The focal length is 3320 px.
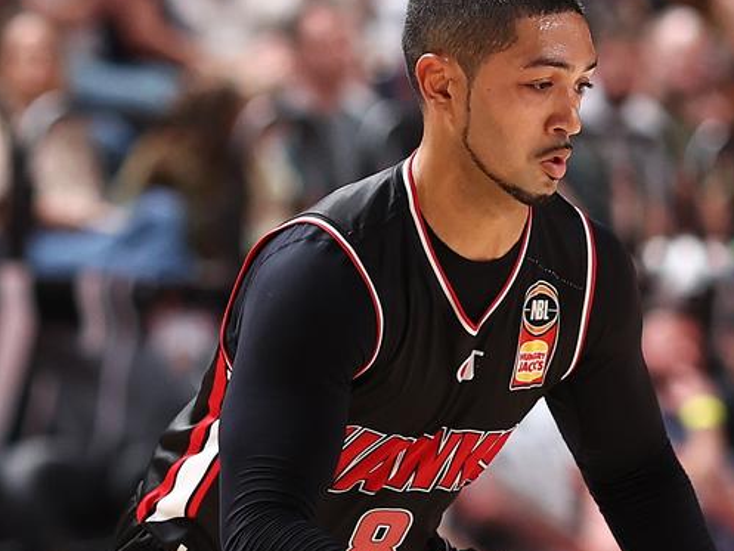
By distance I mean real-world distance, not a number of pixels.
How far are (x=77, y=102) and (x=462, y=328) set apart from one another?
8.03 metres

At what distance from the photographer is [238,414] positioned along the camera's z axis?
452 centimetres

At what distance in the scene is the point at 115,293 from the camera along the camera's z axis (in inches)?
425

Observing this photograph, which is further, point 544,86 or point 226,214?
point 226,214

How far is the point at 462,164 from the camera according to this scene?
16.5 feet

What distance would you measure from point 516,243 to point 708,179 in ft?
29.9

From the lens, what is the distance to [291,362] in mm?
4509

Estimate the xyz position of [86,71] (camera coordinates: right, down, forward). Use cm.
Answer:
(-116, -84, 1376)

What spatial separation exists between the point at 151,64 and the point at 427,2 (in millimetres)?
9315

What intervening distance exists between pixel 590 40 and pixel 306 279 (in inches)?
22.8

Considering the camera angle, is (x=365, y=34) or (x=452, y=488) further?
(x=365, y=34)

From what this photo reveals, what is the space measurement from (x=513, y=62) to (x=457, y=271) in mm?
412

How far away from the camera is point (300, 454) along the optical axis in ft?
14.6

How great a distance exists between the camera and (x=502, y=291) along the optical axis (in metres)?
5.16

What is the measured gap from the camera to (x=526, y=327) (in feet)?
17.1

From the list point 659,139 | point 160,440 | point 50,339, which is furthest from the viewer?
point 659,139

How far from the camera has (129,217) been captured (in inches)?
445

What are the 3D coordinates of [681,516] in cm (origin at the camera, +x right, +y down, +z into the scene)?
(52, 40, 550)

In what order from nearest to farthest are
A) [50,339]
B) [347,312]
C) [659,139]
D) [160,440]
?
[347,312], [160,440], [50,339], [659,139]

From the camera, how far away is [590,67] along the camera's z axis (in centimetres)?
486

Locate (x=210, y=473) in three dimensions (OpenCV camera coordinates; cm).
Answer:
(-24, 31, 519)

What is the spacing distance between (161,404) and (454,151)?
5.60 meters
